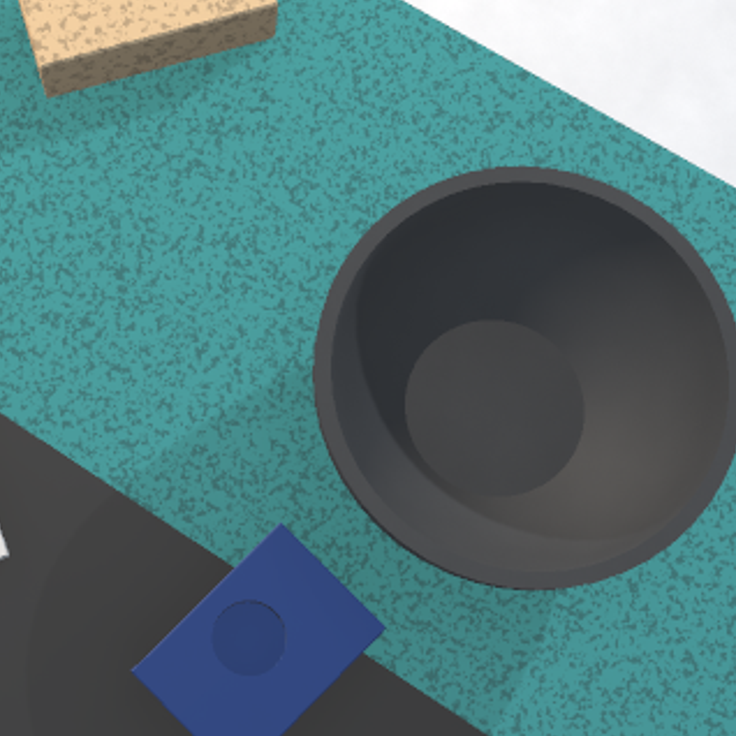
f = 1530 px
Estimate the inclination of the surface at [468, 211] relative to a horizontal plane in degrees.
76
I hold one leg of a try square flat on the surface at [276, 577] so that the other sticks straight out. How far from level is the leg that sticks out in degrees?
90
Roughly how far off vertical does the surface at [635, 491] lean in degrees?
33
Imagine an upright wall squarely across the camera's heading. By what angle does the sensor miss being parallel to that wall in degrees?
76
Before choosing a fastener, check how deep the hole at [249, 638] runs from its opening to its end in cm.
0.8
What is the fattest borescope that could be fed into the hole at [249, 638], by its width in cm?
2.3
